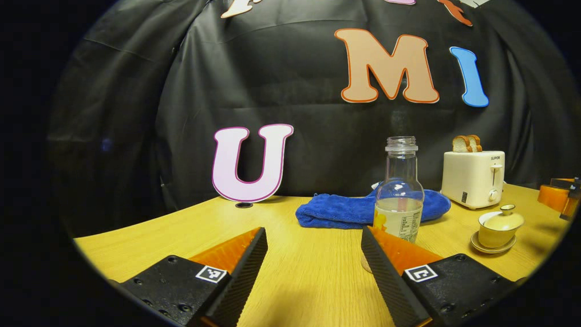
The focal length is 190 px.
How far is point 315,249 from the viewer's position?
1.003 feet

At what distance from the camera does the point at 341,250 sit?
0.292 metres

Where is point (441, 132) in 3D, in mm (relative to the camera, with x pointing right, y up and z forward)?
(570, 127, 517)

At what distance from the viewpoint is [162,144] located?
0.697 meters

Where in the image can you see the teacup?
(497, 232)

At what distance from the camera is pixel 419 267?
0.210ft

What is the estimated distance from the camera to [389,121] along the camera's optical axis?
55.8cm

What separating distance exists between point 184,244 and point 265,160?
0.449 meters

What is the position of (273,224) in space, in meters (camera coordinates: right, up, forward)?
(-0.046, -0.176, 0.446)

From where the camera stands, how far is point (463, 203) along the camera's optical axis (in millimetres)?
340

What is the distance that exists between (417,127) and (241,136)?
68.1cm

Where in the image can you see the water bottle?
[399,199]

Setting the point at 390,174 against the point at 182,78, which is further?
the point at 182,78

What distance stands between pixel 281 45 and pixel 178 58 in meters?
0.550

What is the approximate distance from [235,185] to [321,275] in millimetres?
521

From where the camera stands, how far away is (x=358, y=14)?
0.481 m

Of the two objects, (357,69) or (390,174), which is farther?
(357,69)

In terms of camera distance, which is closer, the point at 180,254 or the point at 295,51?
the point at 180,254

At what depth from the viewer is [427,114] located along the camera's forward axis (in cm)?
51.4
